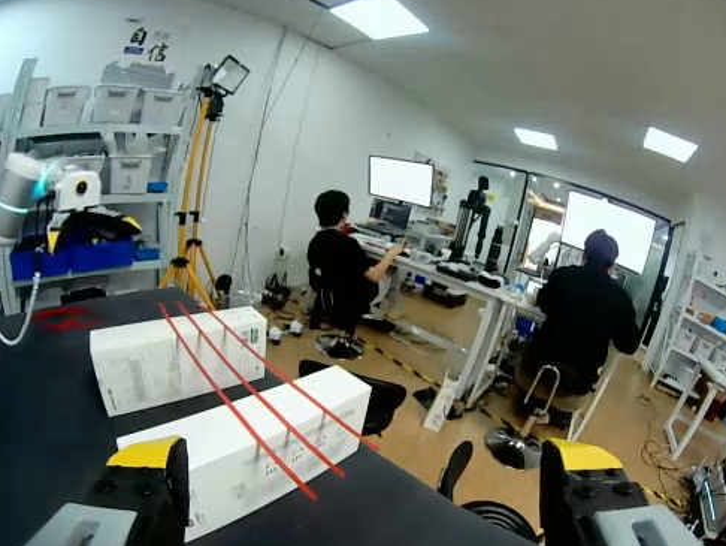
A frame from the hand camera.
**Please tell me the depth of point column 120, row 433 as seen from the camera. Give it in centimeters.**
I'd estimate 28.6 centimeters.

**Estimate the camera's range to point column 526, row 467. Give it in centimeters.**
Maybe 127.4 centimeters.

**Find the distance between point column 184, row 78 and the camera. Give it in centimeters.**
That's 179.3 centimeters.

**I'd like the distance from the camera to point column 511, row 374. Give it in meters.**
Roughly 2.260 meters.

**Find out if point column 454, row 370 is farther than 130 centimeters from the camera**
Yes.

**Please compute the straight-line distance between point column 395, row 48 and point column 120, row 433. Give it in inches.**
Roughly 132.5 inches.

